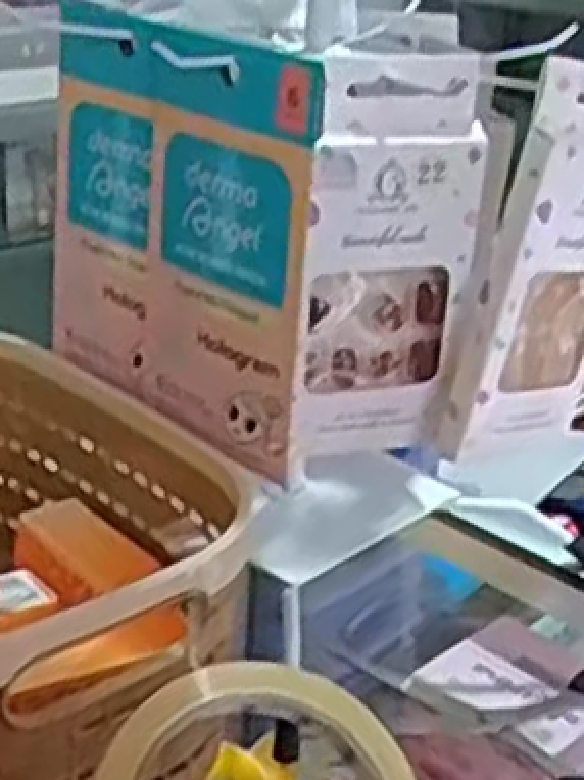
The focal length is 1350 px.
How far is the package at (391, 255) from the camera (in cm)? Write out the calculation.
Opposite edges: (410, 55), (373, 451)
Actual span: about 13.8 cm
Span in pixels = sqrt((410 - 373)^2 + (451 - 55)^2) = 398 px
Distance = focal length * actual span / span in pixels = 1350 * 13.8 / 398 = 46.8 cm
